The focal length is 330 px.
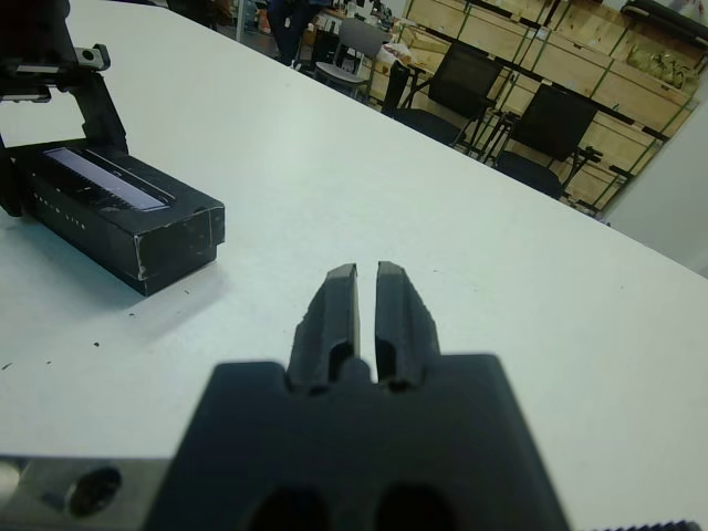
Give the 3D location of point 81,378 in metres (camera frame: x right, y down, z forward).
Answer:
(-0.115, 0.039, 0.132)

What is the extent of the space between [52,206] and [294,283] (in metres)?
0.134

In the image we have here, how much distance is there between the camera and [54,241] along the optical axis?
0.576ft

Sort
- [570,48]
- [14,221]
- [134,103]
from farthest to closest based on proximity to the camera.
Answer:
[570,48]
[134,103]
[14,221]

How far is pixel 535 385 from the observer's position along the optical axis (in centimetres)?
22.1

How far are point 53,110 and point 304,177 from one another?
21.9cm

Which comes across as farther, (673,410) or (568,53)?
(568,53)

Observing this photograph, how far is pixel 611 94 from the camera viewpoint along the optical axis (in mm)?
3041

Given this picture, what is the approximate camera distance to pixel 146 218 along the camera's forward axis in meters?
0.163

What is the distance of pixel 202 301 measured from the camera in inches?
7.10

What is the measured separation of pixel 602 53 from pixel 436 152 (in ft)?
12.516

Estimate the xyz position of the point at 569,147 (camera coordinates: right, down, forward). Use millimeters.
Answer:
(1756, -1173, 2814)

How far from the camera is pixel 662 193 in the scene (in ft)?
9.130

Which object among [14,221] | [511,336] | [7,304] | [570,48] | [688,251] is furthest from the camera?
[570,48]

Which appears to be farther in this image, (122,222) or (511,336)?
(511,336)

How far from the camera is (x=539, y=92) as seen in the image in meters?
2.806

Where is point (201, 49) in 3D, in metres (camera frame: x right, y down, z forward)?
(-0.284, -0.408, 0.564)

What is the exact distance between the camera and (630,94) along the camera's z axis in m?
2.997

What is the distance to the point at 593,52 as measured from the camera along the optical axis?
3.017 meters

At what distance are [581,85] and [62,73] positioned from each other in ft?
13.423

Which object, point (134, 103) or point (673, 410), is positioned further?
point (134, 103)

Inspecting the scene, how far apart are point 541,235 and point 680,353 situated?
0.196 meters

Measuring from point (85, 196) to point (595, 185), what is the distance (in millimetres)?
4000
